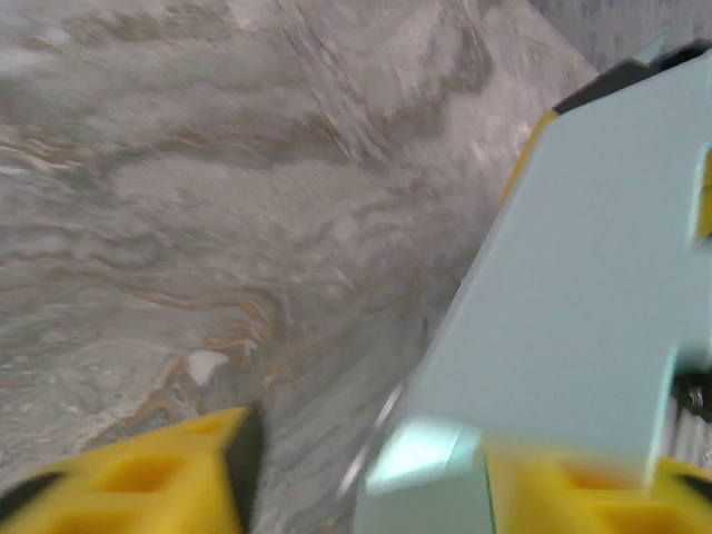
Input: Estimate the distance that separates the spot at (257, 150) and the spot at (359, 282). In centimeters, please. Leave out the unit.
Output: 12
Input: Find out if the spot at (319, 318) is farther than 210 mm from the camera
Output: Yes.
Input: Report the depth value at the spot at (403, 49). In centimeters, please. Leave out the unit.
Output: 42
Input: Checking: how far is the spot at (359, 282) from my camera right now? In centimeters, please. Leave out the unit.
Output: 31
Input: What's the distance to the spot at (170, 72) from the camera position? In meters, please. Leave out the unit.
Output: 0.30
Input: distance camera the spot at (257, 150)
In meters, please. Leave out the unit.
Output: 0.31
